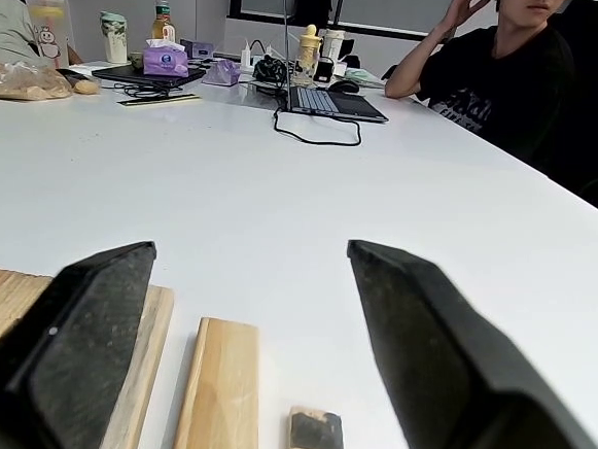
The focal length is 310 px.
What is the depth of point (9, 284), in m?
0.169
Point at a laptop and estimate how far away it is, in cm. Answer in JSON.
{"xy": [169, 81], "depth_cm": 72.1}
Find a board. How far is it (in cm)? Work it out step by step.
Position in the image: (217, 429)
Edges: (186, 389), (257, 389)
Size in pixels = 257 − 186 = 71 px
Real size ≈ 3.1 cm
Depth = focal length × real size ÷ size in pixels = 310 × 3.1 ÷ 71 = 13.5 cm
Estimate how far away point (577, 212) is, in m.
0.380
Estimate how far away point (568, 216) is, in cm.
36.4
